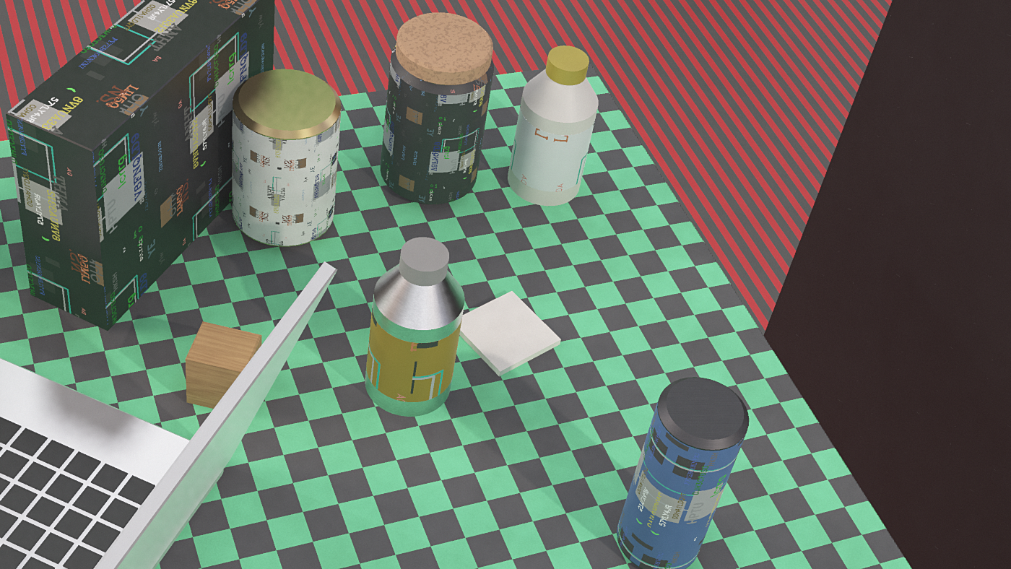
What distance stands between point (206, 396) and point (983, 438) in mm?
753

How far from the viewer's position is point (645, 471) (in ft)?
2.863

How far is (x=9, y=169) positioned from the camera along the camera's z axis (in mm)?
1095

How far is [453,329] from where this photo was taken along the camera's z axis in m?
0.940

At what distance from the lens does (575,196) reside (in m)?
1.157

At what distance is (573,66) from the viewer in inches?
42.28

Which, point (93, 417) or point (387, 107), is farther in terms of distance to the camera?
point (387, 107)

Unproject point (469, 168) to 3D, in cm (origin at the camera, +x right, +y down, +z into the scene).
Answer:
(-2.7, -8.7, 111.4)

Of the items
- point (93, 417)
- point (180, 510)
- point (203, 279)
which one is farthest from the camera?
point (203, 279)

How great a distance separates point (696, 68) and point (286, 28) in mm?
786

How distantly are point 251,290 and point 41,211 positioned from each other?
0.160 metres

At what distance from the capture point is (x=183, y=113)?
3.199 ft

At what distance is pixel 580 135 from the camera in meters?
1.101

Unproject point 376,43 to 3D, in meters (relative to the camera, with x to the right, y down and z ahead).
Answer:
(-0.242, -0.452, 2.797)

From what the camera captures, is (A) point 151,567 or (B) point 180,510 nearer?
(B) point 180,510

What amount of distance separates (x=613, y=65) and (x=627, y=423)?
1.917 meters

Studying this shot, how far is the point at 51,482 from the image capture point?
2.946 feet
